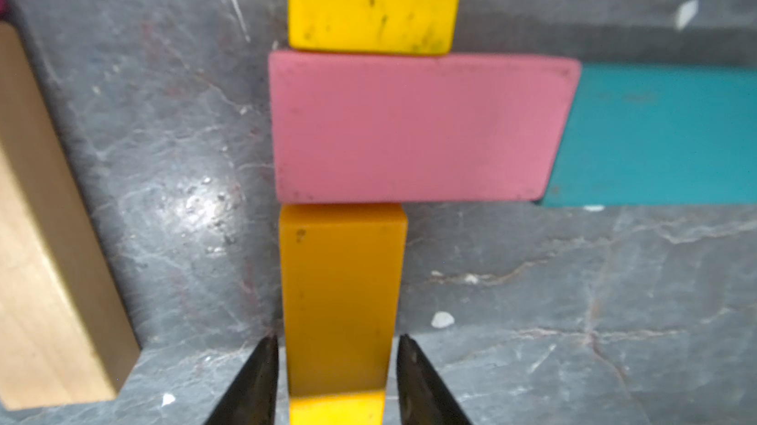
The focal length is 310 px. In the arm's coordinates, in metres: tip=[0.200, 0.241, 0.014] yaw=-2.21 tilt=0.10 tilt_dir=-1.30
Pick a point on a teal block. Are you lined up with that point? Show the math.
Teal block: at (673, 134)
Where the gripper would land: (346, 351)
Gap right in the picture ≈ 0.072 m
Gap up in the picture ≈ 0.066 m
Picture right, in the arm's axes = (cos(yaw), sin(yaw)) = (cos(-2.21), sin(-2.21)) = (-0.597, -0.803)
Picture up, in the arm's axes = (-sin(yaw), cos(yaw)) = (0.803, -0.597)
Move = gap right × picture right + gap up × picture up = 0.072 × (-0.597, -0.803) + 0.066 × (0.803, -0.597) = (0.010, -0.097) m
Target = tip + move = (0.200, 0.241) + (0.010, -0.097) = (0.210, 0.144) m
Length of the move = √(0.010² + (-0.097)²) = 0.098 m
Lined up (within 0.02 m)? 0.098 ≥ 0.02, so no
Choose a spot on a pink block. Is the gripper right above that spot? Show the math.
Pink block: at (392, 128)
Where the gripper would land: (346, 351)
Gap right in the picture ≈ 0.009 m
Gap up in the picture ≈ 0.069 m
Picture right, in the arm's axes = (cos(yaw), sin(yaw)) = (cos(-2.21), sin(-2.21)) = (-0.597, -0.803)
Picture up, in the arm's axes = (-sin(yaw), cos(yaw)) = (0.803, -0.597)
Move = gap right × picture right + gap up × picture up = 0.009 × (-0.597, -0.803) + 0.069 × (0.803, -0.597) = (0.050, -0.048) m
Target = tip + move = (0.200, 0.241) + (0.050, -0.048) = (0.250, 0.193) m
Length of the move = √(0.050² + (-0.048)²) = 0.069 m
Lined up (within 0.02 m)? 0.069 ≥ 0.02, so no
